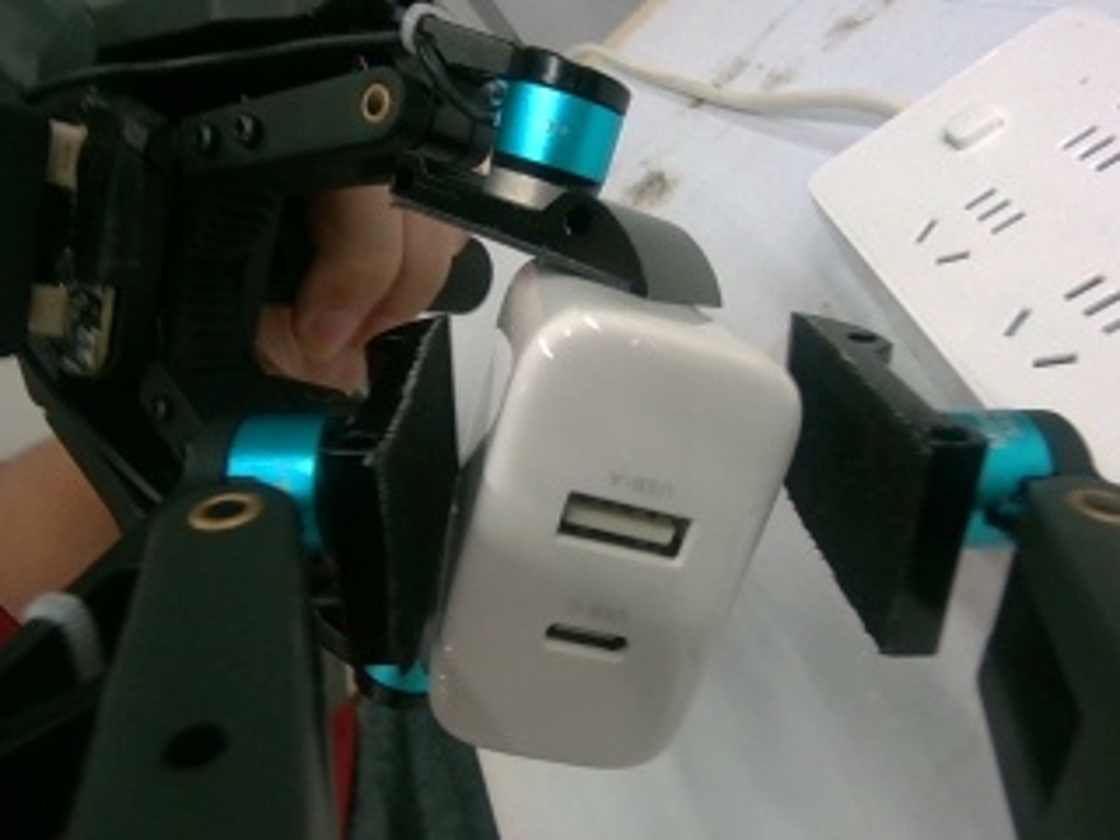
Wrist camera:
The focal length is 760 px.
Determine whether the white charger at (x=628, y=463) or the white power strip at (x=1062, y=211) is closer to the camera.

the white charger

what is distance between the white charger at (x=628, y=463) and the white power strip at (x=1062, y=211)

about 148 mm

